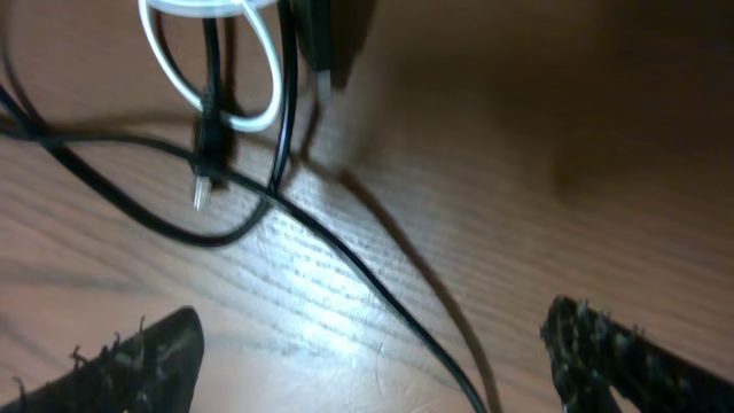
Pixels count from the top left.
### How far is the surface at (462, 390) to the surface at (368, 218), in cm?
That's roughly 8.3 cm.

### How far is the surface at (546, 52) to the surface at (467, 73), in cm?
That's roughly 2.5 cm.

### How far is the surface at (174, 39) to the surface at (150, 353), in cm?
That's roughly 10.9 cm.

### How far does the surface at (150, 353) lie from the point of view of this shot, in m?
Close to 0.077 m.

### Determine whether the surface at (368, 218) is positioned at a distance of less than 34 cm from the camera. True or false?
true

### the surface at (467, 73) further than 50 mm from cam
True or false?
true

